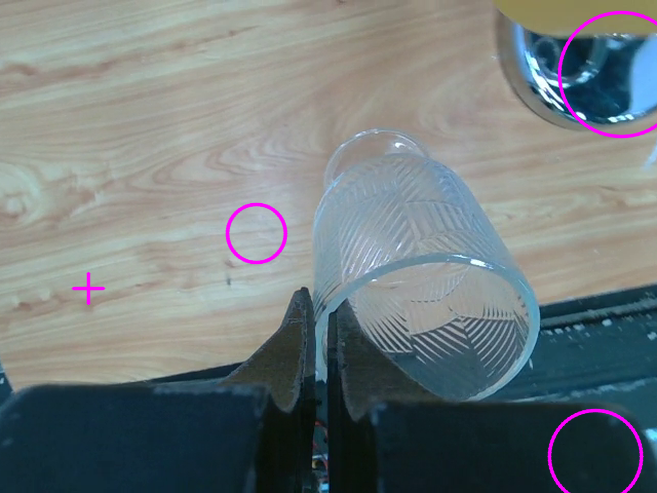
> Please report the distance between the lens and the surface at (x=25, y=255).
0.350 meters
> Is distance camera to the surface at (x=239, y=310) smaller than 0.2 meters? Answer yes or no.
No
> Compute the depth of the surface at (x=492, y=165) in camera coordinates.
0.335 meters
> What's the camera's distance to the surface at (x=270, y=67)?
0.313 meters
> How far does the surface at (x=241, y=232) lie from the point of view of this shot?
0.347 meters
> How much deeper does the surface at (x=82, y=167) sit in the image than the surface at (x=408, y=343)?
0.171 meters
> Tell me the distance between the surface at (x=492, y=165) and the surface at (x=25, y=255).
0.372 meters
